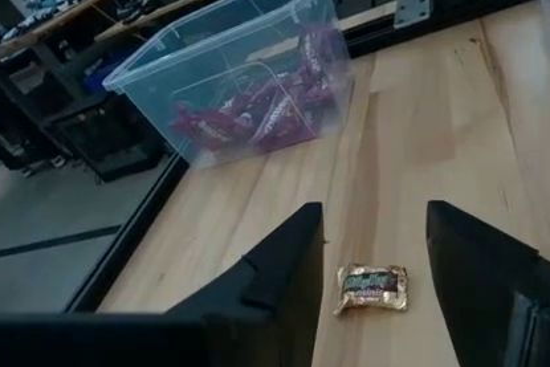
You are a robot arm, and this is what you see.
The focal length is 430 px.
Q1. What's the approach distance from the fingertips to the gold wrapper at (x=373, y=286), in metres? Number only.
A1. 0.133

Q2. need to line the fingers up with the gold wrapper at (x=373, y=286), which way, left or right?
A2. right

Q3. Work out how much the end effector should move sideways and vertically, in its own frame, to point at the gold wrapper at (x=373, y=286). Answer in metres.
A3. 0.017 to the right, 0.124 down

